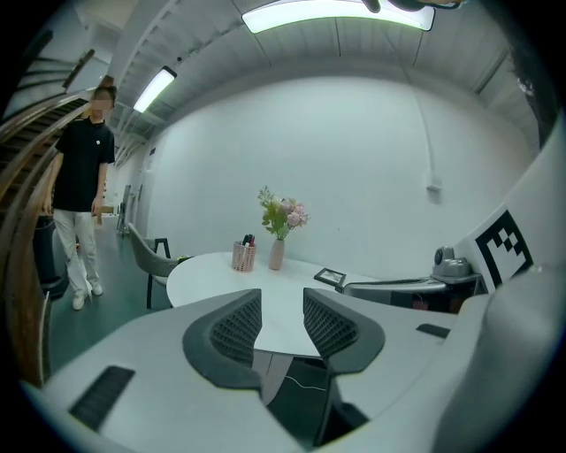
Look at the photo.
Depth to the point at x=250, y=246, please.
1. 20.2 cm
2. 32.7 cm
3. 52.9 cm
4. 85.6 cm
3.
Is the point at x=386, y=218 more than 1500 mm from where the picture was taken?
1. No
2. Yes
1.
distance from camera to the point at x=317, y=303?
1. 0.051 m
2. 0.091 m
2.
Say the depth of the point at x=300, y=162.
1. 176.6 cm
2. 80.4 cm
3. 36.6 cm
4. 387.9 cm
2.
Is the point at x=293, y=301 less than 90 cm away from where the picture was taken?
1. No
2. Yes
2.
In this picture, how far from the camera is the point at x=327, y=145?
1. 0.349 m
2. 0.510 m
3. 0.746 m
3.
